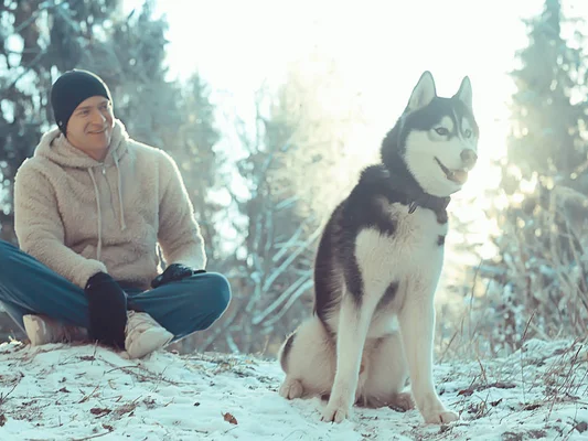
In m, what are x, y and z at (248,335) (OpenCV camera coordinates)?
(-1.00, 2.54, 14.35)

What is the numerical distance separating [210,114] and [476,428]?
48.0ft

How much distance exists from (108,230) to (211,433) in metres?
1.95

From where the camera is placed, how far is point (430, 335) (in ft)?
9.04

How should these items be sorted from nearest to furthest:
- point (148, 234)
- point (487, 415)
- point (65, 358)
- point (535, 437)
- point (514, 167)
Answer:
point (535, 437) → point (487, 415) → point (65, 358) → point (148, 234) → point (514, 167)

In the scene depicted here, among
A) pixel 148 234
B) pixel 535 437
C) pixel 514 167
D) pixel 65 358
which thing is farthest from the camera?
pixel 514 167

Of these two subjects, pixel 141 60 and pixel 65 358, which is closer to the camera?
pixel 65 358

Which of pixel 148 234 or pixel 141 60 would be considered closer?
pixel 148 234

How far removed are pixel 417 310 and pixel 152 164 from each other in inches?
85.5

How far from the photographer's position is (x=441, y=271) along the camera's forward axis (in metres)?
2.77

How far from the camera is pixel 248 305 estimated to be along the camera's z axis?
14750 mm

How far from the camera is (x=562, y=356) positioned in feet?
10.7

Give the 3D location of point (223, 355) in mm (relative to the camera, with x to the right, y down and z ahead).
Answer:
(-503, 963, 4632)

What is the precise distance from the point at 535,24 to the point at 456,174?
1570 centimetres

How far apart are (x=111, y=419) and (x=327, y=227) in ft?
4.17

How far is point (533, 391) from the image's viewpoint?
2975 millimetres

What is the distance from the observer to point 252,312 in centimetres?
1473

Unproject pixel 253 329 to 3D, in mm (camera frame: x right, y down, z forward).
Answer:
(-924, 2457, 14712)

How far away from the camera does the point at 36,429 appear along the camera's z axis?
2.26 m

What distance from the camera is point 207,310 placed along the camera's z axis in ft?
12.9

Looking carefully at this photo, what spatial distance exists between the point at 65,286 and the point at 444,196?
214 centimetres

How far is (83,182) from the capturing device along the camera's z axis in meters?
3.97

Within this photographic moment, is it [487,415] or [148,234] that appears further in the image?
[148,234]
